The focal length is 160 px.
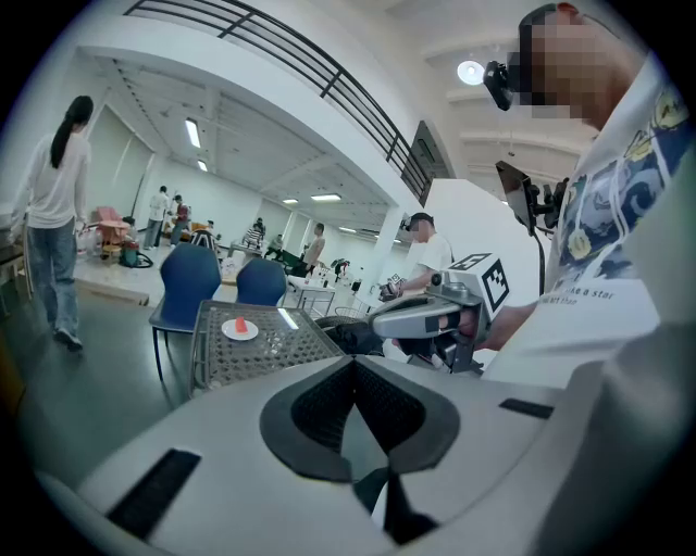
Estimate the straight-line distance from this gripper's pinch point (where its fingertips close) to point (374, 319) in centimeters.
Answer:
7.7

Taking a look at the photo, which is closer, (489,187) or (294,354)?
(294,354)

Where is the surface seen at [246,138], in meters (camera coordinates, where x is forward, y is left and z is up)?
(2.254, 1.942, 2.606)

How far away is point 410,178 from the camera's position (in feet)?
10.88

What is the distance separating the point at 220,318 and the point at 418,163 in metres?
4.42

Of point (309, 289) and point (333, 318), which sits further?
point (309, 289)

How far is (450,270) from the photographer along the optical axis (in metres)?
0.20

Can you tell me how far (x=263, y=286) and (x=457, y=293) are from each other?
1467 millimetres

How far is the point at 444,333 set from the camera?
7.96 inches

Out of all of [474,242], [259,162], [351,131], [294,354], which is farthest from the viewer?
[259,162]

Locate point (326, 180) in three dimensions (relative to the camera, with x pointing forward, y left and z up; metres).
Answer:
(3.441, 0.510, 2.183)

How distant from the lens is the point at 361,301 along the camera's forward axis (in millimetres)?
2075

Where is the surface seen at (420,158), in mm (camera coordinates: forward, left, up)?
(5024, -2629, 4363)

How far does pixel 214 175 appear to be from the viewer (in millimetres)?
3932

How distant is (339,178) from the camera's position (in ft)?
10.48

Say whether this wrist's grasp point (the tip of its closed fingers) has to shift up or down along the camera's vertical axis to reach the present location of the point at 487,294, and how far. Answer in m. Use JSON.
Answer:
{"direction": "up", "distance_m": 0.031}

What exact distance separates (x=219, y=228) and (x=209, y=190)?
130.8cm

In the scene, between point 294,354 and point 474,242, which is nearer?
point 294,354

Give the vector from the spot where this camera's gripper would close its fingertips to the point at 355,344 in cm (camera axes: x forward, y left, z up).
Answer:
(96.9, -3.3, -42.4)

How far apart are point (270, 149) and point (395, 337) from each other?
3.85m

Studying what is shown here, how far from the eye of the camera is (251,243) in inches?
144.32

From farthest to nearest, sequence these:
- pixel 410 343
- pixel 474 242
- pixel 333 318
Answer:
pixel 474 242 → pixel 333 318 → pixel 410 343

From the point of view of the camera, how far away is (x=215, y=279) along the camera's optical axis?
1026 millimetres

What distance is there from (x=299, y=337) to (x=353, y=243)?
5871 mm

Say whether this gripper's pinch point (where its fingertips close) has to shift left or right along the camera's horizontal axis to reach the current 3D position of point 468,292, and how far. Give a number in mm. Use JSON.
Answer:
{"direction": "right", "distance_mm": 136}

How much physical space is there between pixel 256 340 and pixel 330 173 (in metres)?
3.42

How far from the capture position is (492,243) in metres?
2.50
